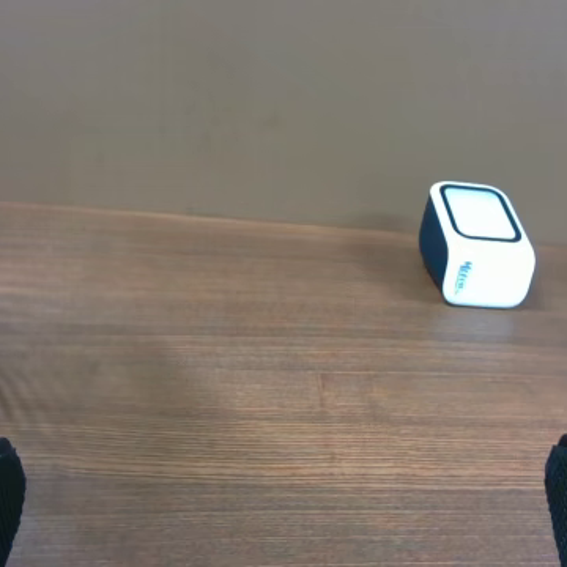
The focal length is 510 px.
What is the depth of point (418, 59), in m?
0.548
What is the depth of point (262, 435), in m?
0.333
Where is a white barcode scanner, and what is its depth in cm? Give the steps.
Pixel: (478, 251)
Endpoints: (419, 240), (532, 249)
Apparent size = √((532 − 419)² + (249 − 240)²) = 113 px
Actual size ≈ 11.3 cm
Depth = focal length × actual size / apparent size = 510 × 11.3 / 113 = 51.0 cm
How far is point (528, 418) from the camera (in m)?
0.376
